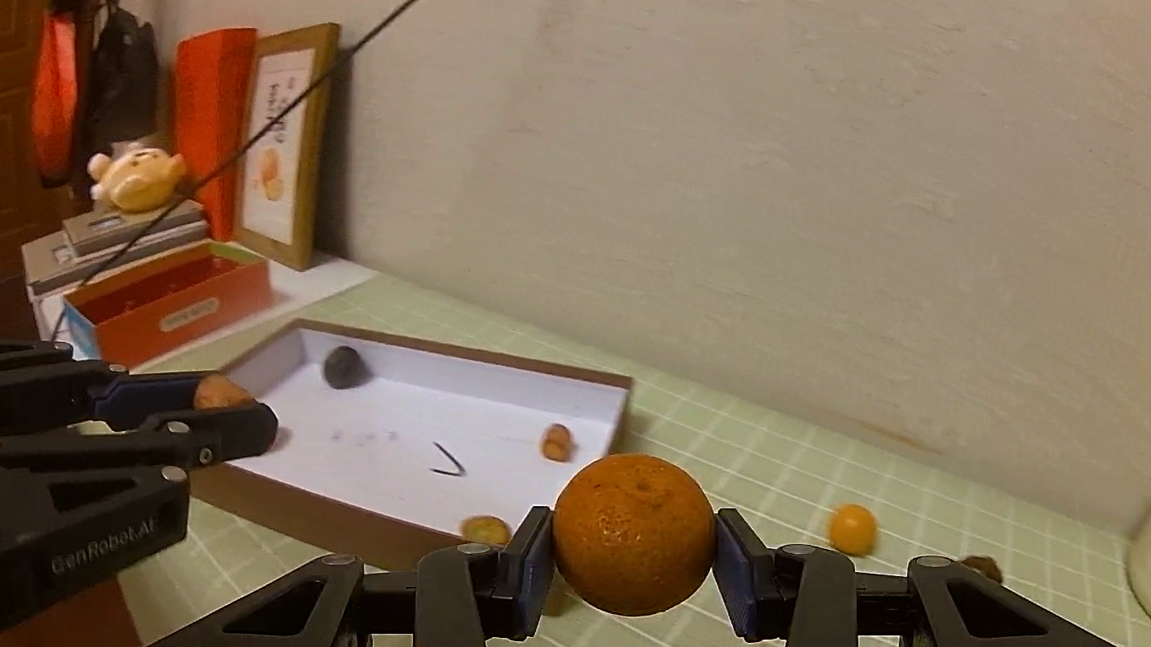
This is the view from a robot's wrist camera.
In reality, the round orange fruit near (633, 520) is 34 mm wide.
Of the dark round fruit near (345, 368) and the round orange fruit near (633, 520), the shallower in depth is the round orange fruit.
